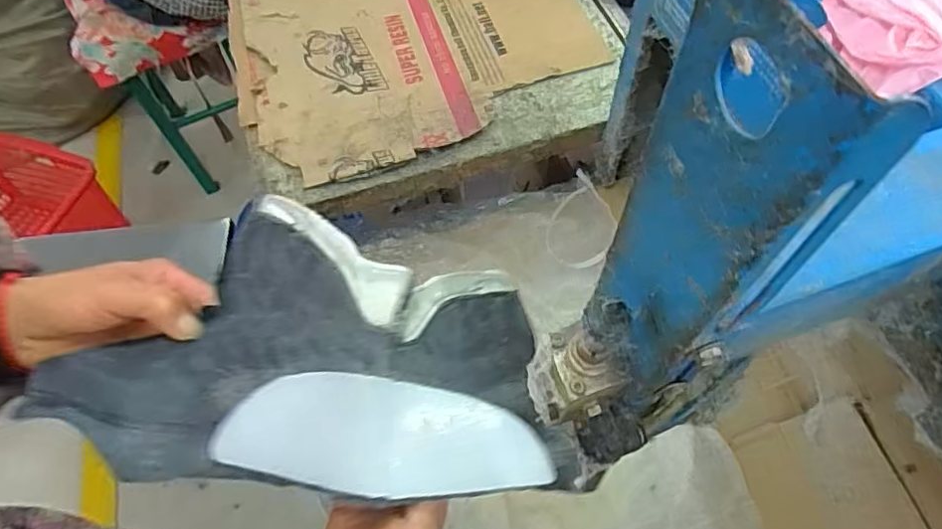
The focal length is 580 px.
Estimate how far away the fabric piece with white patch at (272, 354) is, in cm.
40.5
